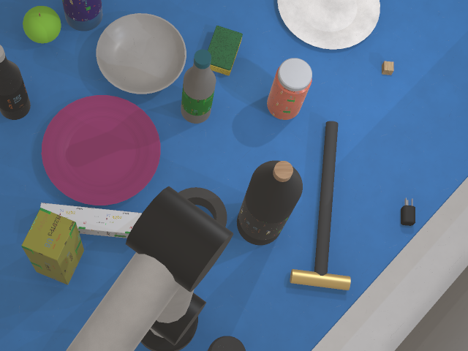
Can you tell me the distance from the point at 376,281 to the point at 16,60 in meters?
1.122

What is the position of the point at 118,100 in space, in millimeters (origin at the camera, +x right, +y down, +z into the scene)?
(-226, -147, 1662)

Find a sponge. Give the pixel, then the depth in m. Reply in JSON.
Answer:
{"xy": [224, 49], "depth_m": 1.705}

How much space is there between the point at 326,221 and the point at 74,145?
1.661ft

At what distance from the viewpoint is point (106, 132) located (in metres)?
1.651

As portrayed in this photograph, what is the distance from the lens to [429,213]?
5.462ft

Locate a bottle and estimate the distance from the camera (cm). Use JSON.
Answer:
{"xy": [198, 89], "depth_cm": 153.9}

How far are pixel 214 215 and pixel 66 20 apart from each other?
506mm

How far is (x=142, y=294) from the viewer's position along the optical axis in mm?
991

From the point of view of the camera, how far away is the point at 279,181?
1343 millimetres

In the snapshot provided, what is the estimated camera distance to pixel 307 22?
177.3cm

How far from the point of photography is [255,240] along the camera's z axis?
1.581 m

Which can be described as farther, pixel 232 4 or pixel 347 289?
pixel 232 4

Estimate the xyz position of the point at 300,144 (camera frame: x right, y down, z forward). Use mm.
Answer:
(133, -62, 1687)

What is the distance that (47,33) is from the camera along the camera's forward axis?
1.655 metres

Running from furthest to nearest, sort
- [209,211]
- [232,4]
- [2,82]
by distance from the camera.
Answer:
[232,4] → [209,211] → [2,82]

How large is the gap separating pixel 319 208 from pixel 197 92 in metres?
0.328

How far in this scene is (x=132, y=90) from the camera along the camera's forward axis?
166.6 centimetres

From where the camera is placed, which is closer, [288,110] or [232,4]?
[288,110]
